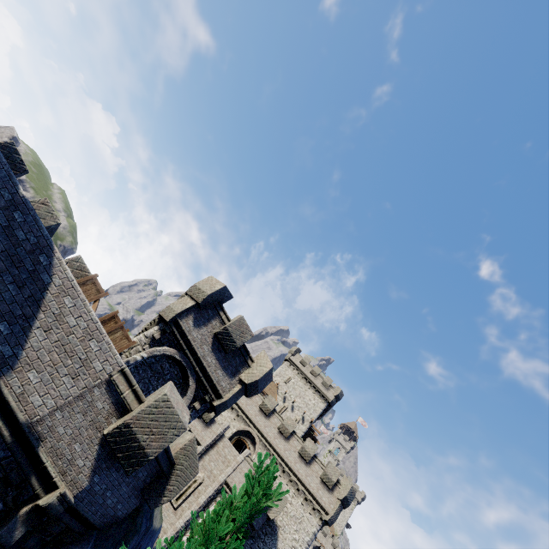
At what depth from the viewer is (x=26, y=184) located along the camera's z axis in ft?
239

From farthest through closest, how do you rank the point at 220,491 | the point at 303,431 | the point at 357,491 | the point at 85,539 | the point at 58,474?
the point at 357,491 → the point at 303,431 → the point at 220,491 → the point at 85,539 → the point at 58,474

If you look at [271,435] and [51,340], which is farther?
[271,435]

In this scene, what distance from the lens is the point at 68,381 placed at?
773cm

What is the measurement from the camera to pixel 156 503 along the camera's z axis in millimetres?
9438

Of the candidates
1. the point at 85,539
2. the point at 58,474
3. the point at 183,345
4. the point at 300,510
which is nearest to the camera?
the point at 58,474

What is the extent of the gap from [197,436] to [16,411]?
20.2 metres

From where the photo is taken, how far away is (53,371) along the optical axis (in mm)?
7621

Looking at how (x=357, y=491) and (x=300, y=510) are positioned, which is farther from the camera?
(x=357, y=491)

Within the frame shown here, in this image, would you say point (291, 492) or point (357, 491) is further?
point (357, 491)

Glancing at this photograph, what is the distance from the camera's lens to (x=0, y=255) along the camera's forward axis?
25.4 feet

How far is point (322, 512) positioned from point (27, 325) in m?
30.0

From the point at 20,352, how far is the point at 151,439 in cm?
425

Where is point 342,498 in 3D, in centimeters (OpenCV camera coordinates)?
(655, 2154, 2636)

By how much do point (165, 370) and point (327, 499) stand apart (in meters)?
21.8

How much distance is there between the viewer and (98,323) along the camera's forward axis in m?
8.52

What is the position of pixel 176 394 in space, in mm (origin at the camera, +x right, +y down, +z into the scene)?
(-3346, 4077, 9352)

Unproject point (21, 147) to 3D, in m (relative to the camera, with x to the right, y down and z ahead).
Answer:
(-72.47, -36.30, 78.75)

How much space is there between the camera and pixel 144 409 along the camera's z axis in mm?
8000

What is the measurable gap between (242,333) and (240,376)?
2.27 m

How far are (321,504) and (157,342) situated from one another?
24.5 metres

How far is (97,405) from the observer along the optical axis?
7.96m

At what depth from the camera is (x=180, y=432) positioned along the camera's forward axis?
328 inches
